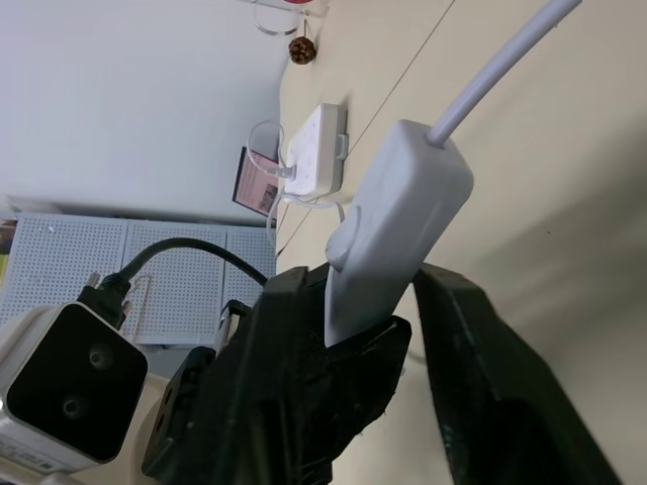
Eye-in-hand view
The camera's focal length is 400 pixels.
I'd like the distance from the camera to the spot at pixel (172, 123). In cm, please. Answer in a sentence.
The distance from the camera to the spot at pixel (172, 123) is 84.9 centimetres.

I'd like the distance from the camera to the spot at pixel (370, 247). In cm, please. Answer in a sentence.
The distance from the camera to the spot at pixel (370, 247) is 7.9 centimetres.

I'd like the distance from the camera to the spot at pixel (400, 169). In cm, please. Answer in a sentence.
The distance from the camera to the spot at pixel (400, 169) is 7.2 centimetres.

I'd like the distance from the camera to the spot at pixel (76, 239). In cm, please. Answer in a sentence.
The distance from the camera to the spot at pixel (76, 239) is 105.5 centimetres.

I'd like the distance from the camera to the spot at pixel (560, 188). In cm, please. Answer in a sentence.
The distance from the camera to the spot at pixel (560, 188) is 14.5 centimetres.

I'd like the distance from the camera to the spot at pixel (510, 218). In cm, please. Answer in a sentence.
The distance from the camera to the spot at pixel (510, 218) is 16.8 centimetres.

